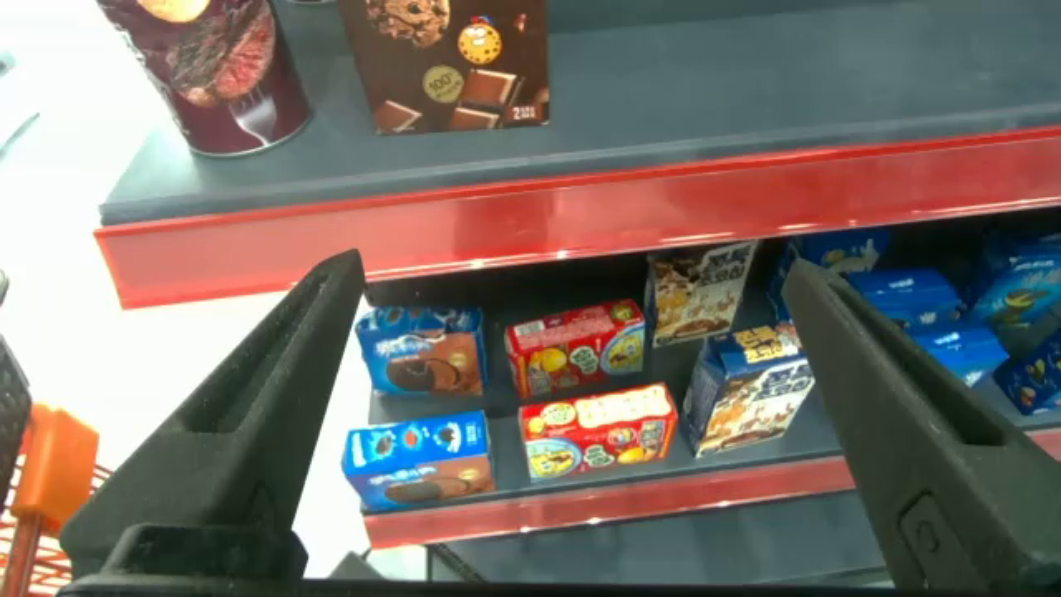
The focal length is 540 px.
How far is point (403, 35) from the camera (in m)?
0.24
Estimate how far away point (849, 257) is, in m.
0.59
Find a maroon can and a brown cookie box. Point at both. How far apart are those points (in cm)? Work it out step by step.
Maroon can: at (213, 70), depth ≈ 23.2 cm
Brown cookie box: at (445, 63), depth ≈ 24.8 cm
Offset across the image ≈ 9.9 cm
Depth offset = 24.8 − 23.2 = 1.6 cm
Total distance = √(offset across the image² + depth offset²) = √(9.9² + 1.6²) = 10.0 cm
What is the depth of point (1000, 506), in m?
0.07
